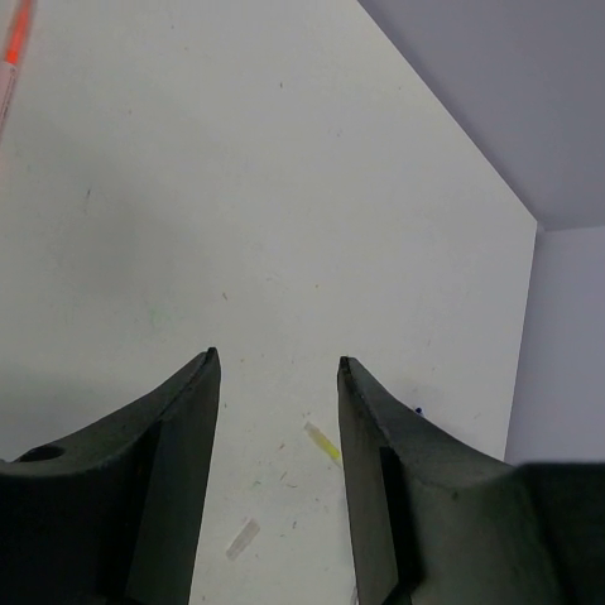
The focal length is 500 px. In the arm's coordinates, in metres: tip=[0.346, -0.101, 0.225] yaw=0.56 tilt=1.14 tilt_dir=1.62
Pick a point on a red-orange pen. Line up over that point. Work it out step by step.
Red-orange pen: at (4, 81)
Going straight down, the gripper lands at: (33, 341)
Offset right in the picture ~ -0.022 m
Offset up in the picture ~ 0.149 m
Picture right, in the arm's axes = (cos(yaw), sin(yaw)) = (cos(0.56), sin(0.56)) = (0.847, 0.531)
Picture up, in the arm's axes = (-sin(yaw), cos(yaw)) = (-0.531, 0.847)
Move = offset right * picture right + offset up * picture up = -0.022 * (0.847, 0.531) + 0.149 * (-0.531, 0.847) = (-0.098, 0.115) m
Target = tip + move = (0.346, -0.101) + (-0.098, 0.115) = (0.248, 0.014) m
Length of the move = sqrt((-0.098)**2 + 0.115**2) = 0.151 m
Lined up to begin with (within 0.02 m)? 0.151 >= 0.02, so no
